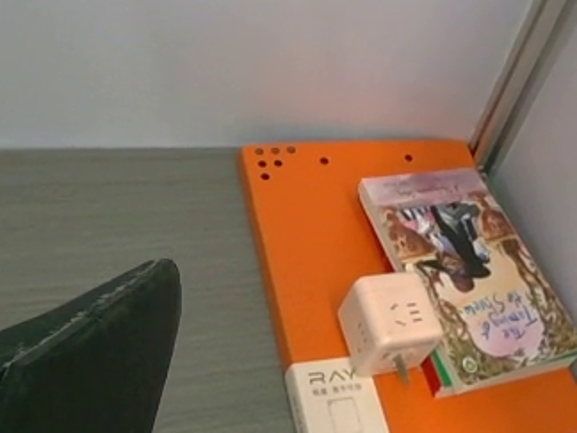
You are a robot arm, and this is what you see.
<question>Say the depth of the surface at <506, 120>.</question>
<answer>65.8 cm</answer>
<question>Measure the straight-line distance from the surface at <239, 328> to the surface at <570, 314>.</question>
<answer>27.7 cm</answer>
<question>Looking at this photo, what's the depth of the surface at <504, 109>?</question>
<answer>64.9 cm</answer>
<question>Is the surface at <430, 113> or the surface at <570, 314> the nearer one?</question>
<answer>The surface at <570, 314></answer>
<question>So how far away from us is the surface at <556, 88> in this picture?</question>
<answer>58.6 cm</answer>
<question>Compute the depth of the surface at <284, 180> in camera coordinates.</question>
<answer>63.1 cm</answer>
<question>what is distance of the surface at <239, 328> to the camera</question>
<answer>55.9 cm</answer>
